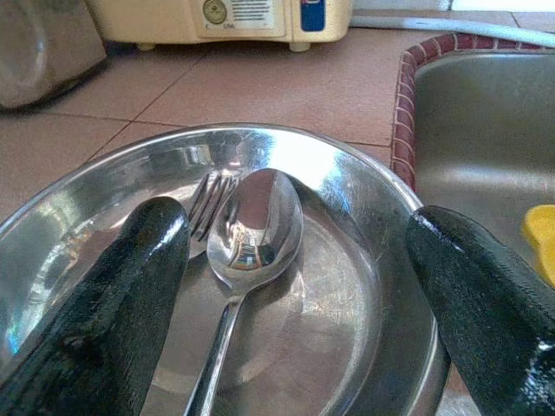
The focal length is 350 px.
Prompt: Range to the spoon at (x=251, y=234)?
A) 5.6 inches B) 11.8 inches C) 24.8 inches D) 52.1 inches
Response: A) 5.6 inches

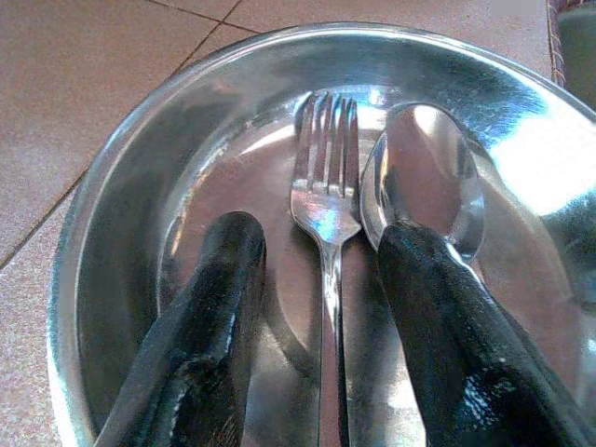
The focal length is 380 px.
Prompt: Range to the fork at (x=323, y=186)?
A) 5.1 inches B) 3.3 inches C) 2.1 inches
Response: A) 5.1 inches

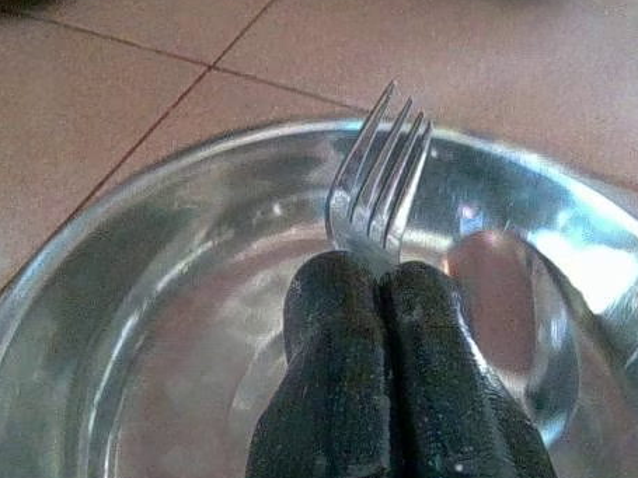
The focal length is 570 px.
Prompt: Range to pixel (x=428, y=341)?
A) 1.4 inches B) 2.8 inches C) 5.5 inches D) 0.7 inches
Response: B) 2.8 inches

